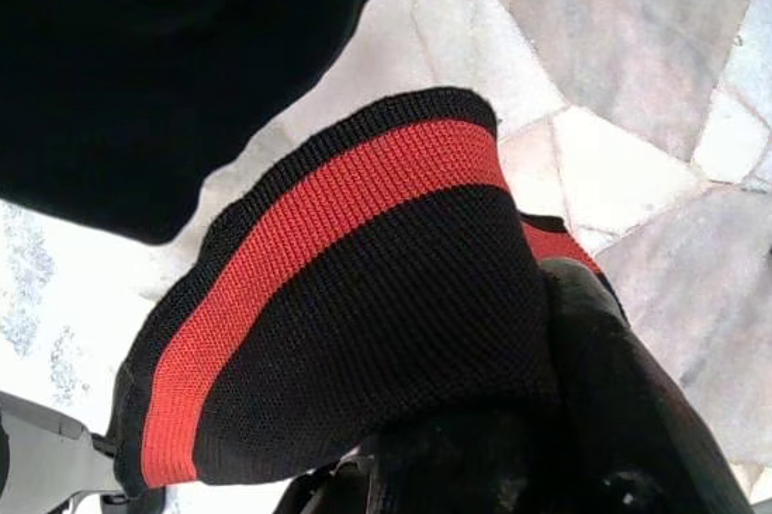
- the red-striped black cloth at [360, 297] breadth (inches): 1.3
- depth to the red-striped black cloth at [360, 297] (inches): 2.5
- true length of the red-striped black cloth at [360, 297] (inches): 3.2
